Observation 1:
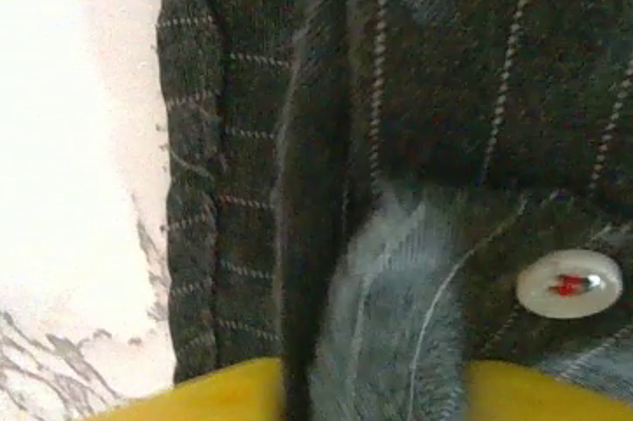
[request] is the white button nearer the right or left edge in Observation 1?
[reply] Right
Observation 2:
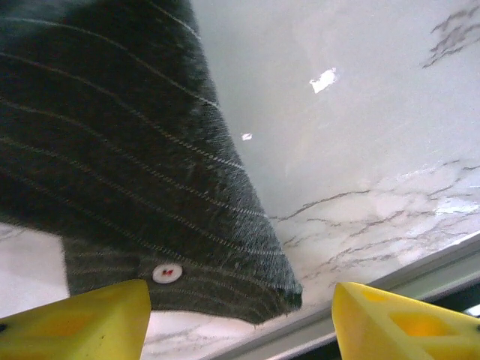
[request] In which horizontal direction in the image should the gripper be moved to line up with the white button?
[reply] Left
